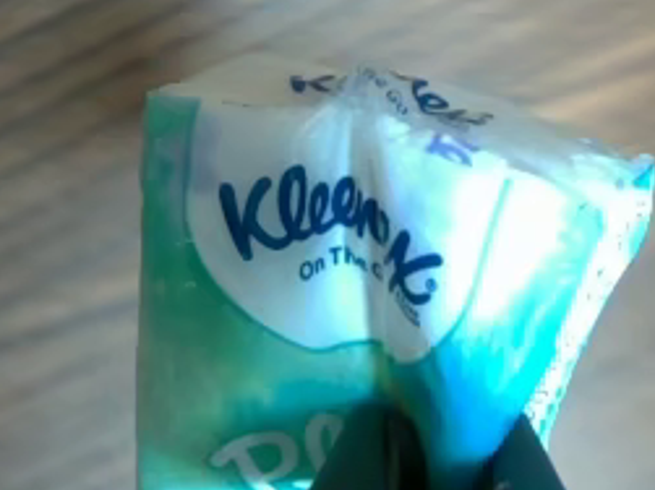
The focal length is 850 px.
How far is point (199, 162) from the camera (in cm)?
9.3
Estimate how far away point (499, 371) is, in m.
0.08
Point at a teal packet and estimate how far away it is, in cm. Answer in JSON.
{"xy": [392, 235], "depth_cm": 8.3}
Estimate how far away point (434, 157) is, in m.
0.08
